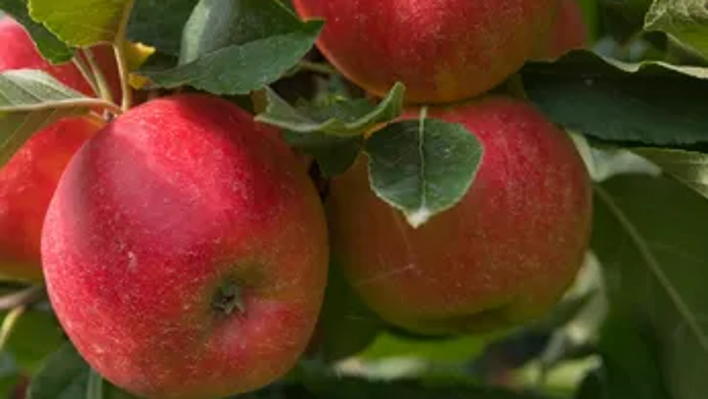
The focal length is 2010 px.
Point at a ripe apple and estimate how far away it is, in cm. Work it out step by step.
Pixel: (187, 250)
Opposite edges: (166, 99), (203, 397)
Size in pixels = sqrt((203 - 166)^2 + (397 - 99)^2) = 300 px
True size ≈ 7.7 cm
Depth = focal length * true size / size in pixels = 2010 * 7.7 / 300 = 51.6 cm
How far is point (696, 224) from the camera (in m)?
0.635
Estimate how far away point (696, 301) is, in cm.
63.6
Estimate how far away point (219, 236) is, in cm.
50.3
